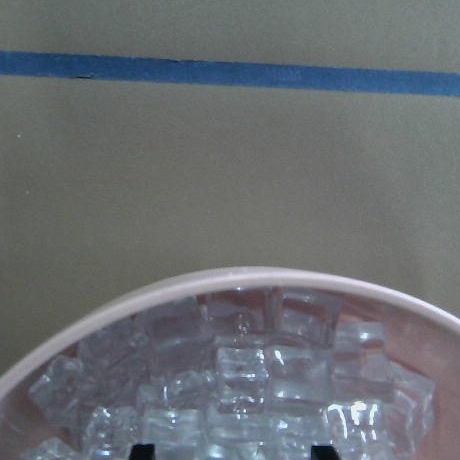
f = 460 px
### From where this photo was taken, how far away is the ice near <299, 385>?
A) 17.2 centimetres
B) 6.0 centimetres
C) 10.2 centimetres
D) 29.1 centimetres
A

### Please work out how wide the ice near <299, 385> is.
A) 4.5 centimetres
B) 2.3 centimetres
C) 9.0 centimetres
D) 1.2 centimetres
B

